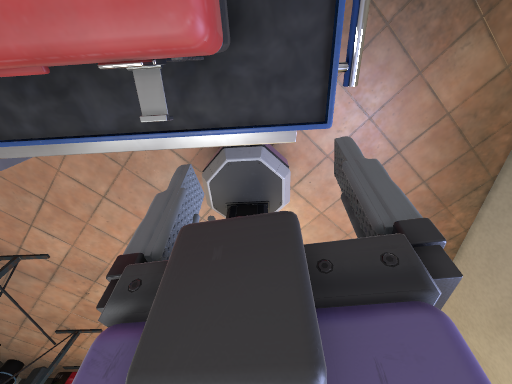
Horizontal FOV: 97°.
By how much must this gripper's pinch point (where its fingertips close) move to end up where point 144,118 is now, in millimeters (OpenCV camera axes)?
(-127, -64, 92)

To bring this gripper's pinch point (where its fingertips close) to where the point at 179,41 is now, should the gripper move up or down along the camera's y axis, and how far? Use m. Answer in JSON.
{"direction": "up", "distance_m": 0.089}

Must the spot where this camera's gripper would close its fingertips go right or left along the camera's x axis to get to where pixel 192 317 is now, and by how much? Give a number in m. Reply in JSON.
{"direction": "left", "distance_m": 0.016}

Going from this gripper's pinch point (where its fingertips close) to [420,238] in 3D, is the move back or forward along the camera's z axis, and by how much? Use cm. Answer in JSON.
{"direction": "back", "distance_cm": 8.2}

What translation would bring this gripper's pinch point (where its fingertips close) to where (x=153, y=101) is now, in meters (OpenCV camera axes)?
(-0.117, -0.083, 0.091)

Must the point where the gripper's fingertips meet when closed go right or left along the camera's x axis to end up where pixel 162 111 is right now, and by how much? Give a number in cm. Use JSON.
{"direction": "left", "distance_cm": 10.9}

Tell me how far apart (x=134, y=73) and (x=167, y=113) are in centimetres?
5.0

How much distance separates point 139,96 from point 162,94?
26 millimetres

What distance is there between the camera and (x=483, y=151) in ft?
4.520

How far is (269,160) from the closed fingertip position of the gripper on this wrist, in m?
1.036

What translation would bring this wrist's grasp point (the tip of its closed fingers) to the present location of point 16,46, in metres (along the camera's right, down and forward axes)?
(-0.174, -0.086, 0.003)

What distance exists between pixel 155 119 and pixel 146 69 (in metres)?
0.050

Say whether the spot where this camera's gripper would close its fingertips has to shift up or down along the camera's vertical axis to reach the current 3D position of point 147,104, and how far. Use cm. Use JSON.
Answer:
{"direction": "up", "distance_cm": 8.0}

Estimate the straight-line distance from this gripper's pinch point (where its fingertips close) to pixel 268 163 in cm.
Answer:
102.3

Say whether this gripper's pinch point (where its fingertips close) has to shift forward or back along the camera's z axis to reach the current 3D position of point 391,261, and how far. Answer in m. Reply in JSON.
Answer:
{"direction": "back", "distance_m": 0.095}

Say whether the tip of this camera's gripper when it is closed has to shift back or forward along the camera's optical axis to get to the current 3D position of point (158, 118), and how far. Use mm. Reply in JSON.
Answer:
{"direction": "forward", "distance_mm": 92}

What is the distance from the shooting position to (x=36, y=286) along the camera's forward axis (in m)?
2.055

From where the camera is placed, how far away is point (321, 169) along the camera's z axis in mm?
1448

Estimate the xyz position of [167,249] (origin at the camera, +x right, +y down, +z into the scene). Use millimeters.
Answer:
(-43, 28, 111)

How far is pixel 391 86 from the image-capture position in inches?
47.35
